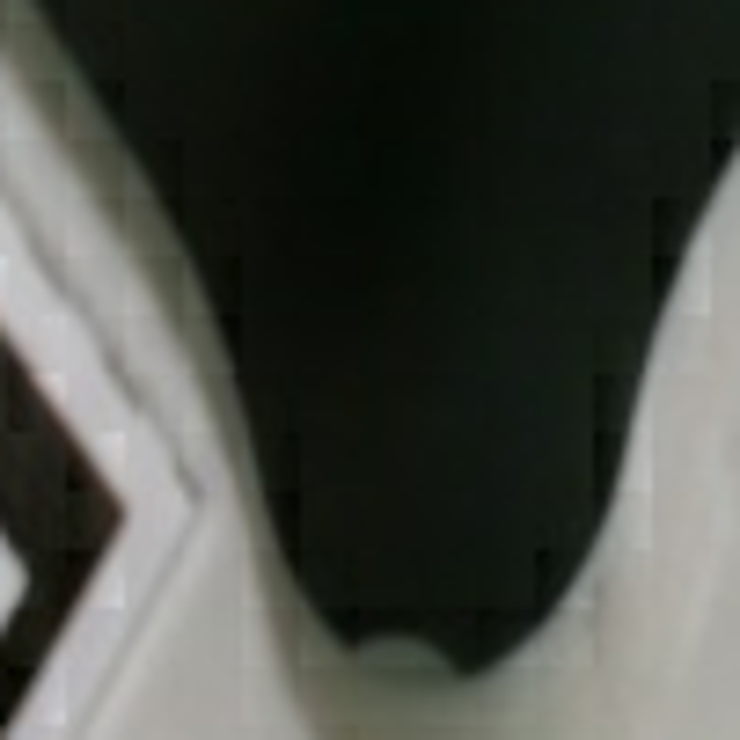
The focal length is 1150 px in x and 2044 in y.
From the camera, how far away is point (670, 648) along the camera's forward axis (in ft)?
0.209

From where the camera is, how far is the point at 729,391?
6.2 cm

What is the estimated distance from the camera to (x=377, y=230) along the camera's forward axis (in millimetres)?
124

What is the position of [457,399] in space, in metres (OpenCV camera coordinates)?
(0.010, 0.002, 0.128)

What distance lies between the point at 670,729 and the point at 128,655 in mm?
30

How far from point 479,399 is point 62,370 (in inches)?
3.03

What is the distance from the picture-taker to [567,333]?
0.129m

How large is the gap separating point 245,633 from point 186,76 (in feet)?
0.212

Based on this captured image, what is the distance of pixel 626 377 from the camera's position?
13.0cm

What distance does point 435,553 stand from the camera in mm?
131

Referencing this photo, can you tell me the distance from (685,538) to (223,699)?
26 millimetres

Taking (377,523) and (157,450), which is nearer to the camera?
(157,450)

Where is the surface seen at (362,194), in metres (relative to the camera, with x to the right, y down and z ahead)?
(-0.001, -0.011, 0.124)

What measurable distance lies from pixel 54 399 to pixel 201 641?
0.034ft

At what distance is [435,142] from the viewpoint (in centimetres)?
12.4

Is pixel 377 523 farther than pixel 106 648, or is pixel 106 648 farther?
pixel 377 523

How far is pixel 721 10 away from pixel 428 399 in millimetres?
39

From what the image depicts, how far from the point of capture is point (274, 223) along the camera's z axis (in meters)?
0.123

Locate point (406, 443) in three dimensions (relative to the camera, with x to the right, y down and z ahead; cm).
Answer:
(0.4, 0.5, 12.9)

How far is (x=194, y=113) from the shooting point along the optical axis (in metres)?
0.120
